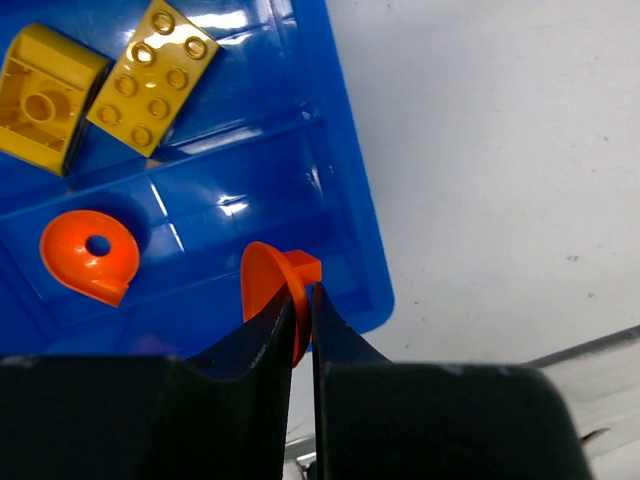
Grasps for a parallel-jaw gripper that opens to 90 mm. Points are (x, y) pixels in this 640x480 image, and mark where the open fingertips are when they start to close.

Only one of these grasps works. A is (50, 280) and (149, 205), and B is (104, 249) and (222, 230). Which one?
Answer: A

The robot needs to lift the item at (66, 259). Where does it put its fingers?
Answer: [[39, 261], [160, 240]]

